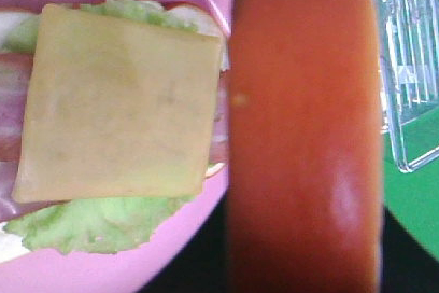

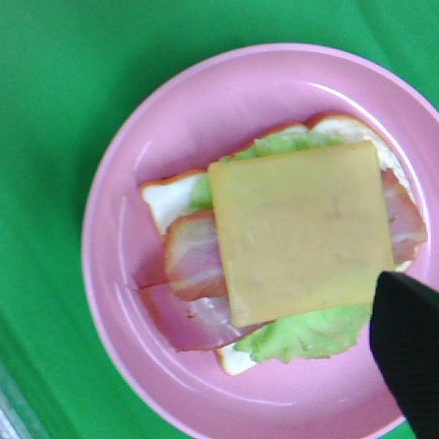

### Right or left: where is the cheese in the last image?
Right.

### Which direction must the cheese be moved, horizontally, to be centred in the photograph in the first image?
Right.

